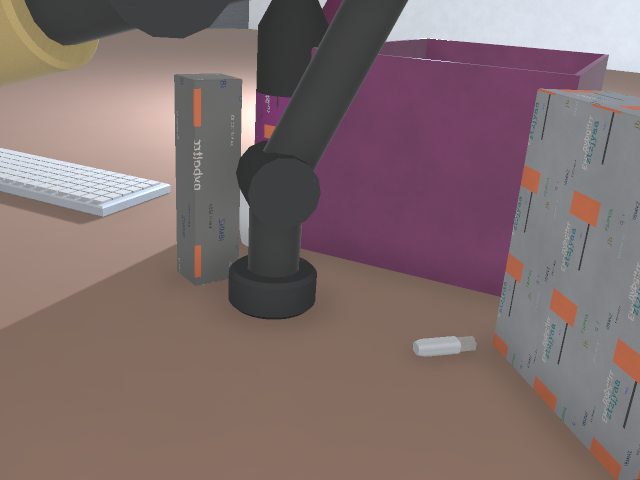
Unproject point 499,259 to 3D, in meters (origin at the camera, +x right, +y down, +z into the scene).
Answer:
(0.177, 0.019, 0.640)

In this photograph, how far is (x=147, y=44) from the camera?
10.159 feet

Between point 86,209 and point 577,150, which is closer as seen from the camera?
point 577,150

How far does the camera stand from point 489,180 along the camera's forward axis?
62.2 cm

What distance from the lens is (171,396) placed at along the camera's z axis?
18.05 inches

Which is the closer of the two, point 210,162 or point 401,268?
point 210,162

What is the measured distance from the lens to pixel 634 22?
330.9 cm

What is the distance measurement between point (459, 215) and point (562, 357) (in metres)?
0.219

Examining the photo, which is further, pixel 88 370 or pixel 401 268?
pixel 401 268

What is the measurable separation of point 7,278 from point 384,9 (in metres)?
0.425

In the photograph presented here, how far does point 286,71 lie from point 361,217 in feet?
0.666

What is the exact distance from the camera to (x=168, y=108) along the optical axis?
1.527 meters

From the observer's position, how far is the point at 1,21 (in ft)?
1.070

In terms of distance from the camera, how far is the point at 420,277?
684 millimetres

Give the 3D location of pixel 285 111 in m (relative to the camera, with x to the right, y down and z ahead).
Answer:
(-0.029, -0.108, 0.548)

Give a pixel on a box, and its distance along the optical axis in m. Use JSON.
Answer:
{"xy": [207, 174], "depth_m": 0.597}

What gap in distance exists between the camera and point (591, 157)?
42.2 centimetres

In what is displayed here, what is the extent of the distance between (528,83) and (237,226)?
30.1 cm
